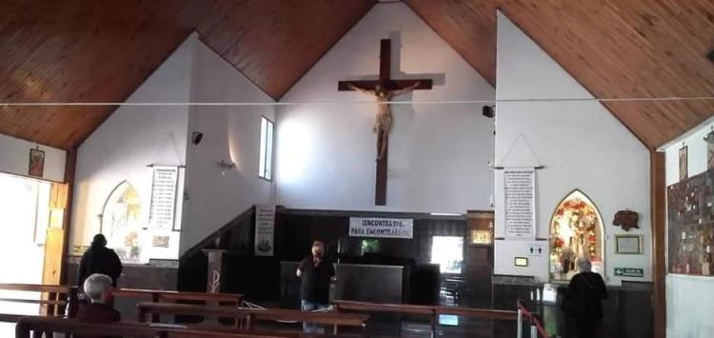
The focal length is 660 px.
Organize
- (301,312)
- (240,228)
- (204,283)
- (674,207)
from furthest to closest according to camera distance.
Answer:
1. (240,228)
2. (204,283)
3. (674,207)
4. (301,312)

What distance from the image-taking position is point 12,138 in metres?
9.45

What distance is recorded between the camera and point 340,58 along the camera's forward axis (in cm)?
1405

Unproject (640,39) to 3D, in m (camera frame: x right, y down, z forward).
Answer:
(2.93, -1.34, 6.82)

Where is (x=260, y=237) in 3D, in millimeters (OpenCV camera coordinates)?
(-1935, 1372, 13219)

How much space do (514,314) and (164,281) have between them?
5.45 metres

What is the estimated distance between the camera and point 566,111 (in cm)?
914

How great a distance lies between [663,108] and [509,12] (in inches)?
104

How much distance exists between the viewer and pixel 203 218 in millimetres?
10906

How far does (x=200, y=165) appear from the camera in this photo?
10.8m

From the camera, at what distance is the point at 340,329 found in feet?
27.8

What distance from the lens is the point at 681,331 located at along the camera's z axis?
25.7 ft

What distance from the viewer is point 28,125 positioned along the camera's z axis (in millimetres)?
9531

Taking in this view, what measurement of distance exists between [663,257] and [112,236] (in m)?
7.99

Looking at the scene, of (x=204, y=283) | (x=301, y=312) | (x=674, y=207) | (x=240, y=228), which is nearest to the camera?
(x=301, y=312)

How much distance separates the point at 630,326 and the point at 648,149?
92.5 inches

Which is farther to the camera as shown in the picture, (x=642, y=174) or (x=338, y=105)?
(x=338, y=105)

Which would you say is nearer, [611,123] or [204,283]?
[611,123]

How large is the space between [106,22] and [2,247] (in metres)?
4.77

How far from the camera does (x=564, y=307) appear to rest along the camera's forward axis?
746cm

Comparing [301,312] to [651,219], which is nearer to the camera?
[301,312]

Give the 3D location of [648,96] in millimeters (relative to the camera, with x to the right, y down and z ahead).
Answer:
(3379, -838, 7645)

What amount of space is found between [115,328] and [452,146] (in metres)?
9.75
